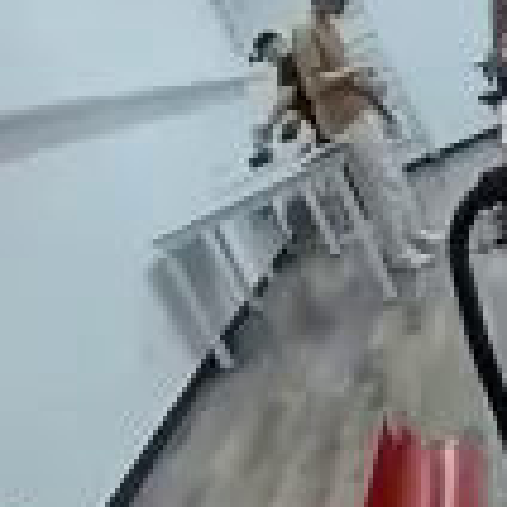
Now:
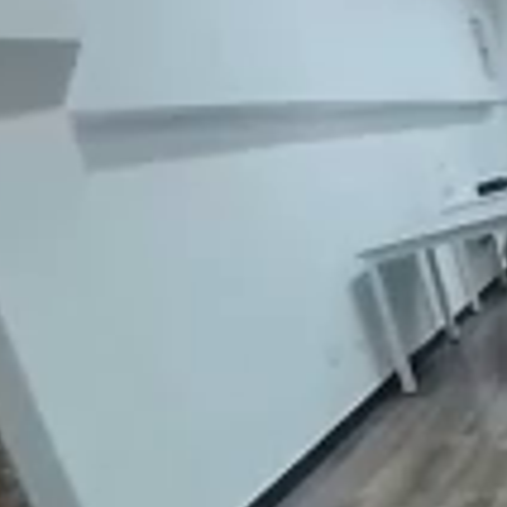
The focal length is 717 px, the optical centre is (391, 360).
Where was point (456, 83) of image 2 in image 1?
[209, 64]
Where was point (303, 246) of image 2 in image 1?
[98, 241]
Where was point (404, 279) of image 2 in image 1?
[198, 262]
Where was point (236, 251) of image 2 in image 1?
[34, 259]
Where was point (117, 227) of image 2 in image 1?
out of view
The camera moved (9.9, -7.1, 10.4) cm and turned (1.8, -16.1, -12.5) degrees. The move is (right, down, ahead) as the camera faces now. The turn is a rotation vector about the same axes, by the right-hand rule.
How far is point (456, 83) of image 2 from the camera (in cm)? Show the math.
Match in image 1: (209, 64)
Lens distortion: too large to triangulate
Depth ≈ 501.2 cm
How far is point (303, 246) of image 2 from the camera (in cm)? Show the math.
Match in image 1: (98, 241)
Lens distortion: too large to triangulate
Depth ≈ 301.4 cm
